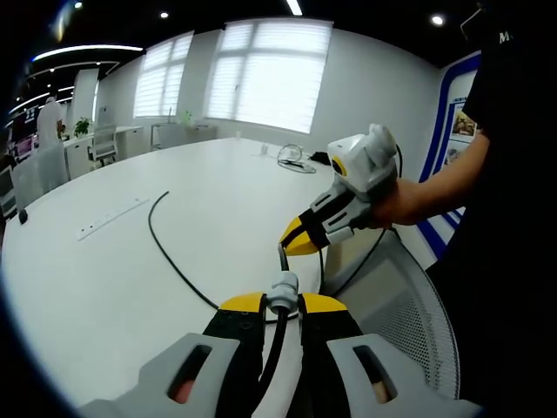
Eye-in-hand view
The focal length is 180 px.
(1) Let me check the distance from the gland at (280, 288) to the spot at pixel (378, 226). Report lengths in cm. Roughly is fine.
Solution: 19 cm
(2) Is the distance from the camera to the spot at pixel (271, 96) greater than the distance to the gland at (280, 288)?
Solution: Yes
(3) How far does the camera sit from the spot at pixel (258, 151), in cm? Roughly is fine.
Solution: 151 cm
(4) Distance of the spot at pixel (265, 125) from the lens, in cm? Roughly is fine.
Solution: 244 cm
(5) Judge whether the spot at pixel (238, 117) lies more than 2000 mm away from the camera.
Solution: Yes
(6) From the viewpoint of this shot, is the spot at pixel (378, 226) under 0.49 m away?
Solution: Yes
